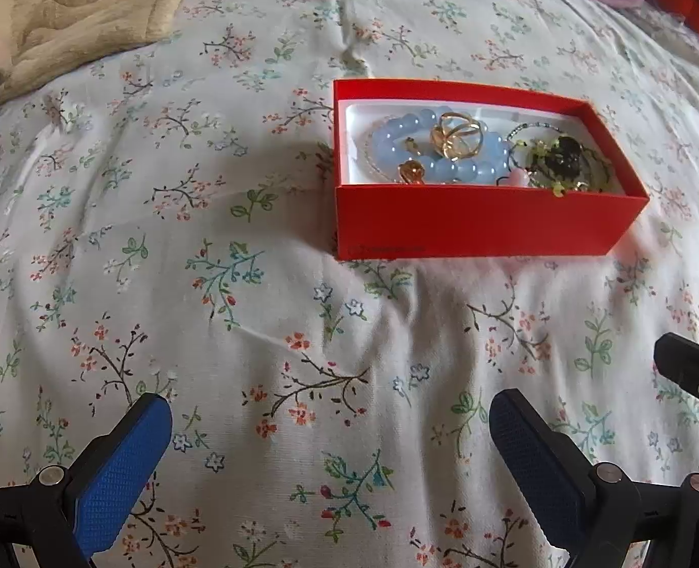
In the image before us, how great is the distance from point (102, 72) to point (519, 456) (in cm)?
48.4

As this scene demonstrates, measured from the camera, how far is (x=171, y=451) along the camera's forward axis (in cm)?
15.0

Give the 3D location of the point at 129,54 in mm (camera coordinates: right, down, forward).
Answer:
(-243, -256, 302)

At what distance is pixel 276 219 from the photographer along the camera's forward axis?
206mm

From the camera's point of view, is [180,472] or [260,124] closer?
[180,472]

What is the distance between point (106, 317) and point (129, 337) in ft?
0.084

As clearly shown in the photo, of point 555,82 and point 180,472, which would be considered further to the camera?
point 555,82

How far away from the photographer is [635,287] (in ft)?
0.615

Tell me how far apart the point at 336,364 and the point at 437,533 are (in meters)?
0.094

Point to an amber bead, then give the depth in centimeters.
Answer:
(409, 171), 17.9 centimeters

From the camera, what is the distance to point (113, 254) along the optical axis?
0.207m

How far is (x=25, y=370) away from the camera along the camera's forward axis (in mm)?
173

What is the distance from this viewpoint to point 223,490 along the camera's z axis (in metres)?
0.142

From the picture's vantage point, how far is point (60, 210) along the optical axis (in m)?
0.247

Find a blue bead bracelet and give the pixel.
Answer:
(434, 169)

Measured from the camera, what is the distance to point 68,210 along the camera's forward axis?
246 millimetres

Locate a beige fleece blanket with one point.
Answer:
(53,3)

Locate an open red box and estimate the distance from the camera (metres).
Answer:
[479, 221], 0.176 metres

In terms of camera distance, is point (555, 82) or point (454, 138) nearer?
point (454, 138)

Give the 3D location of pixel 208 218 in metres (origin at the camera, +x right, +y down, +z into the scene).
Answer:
(-0.084, -0.039, 0.209)

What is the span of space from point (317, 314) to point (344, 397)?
43 mm
